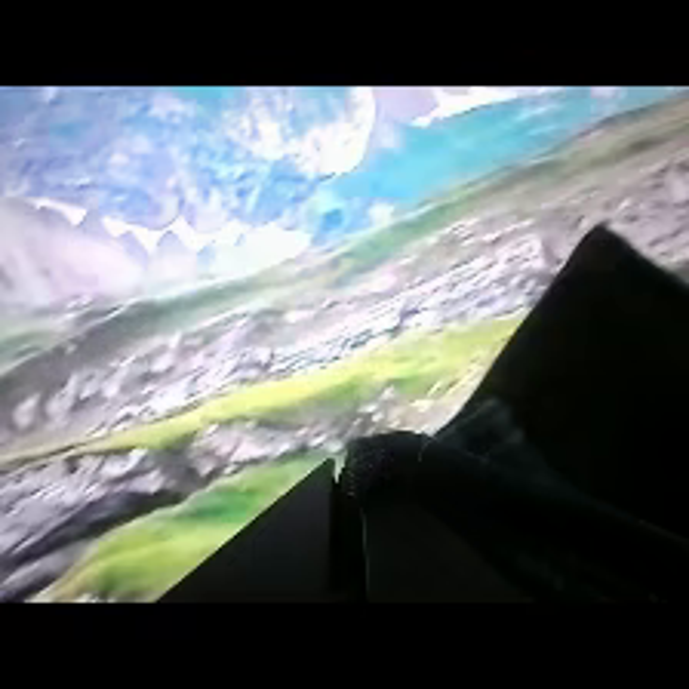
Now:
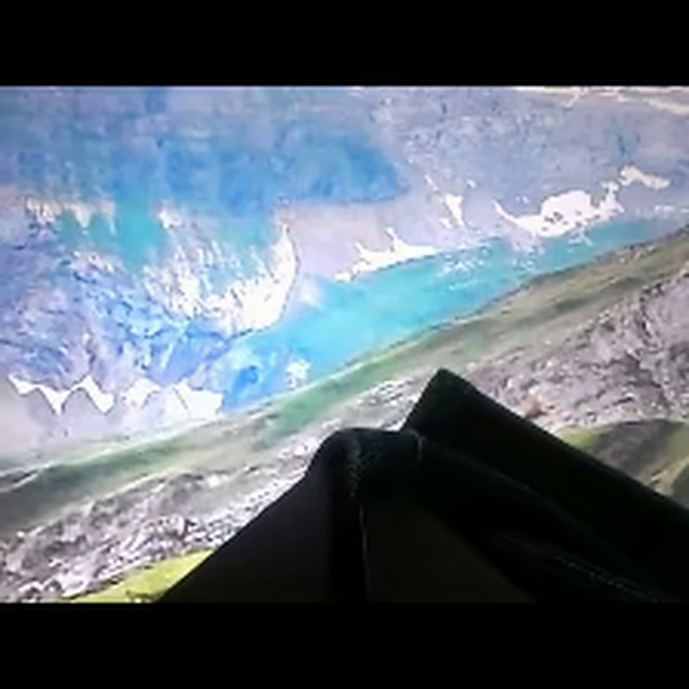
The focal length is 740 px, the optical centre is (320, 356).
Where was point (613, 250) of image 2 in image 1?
out of view
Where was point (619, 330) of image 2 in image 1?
out of view
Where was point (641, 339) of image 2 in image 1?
out of view
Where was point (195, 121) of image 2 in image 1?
out of view
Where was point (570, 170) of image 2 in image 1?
out of view
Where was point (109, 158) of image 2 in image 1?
out of view
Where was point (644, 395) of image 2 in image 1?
out of view
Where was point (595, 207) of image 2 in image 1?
out of view
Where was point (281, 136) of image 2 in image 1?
out of view
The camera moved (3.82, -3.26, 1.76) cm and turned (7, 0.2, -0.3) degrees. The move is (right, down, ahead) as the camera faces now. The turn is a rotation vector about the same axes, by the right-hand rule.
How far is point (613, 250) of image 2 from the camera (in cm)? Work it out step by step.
Same point in image 1: out of view, so can't triangulate
Estimated depth ≈ 36.6 cm
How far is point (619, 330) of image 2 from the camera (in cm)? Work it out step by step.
Same point in image 1: out of view, so can't triangulate
Estimated depth ≈ 35.1 cm
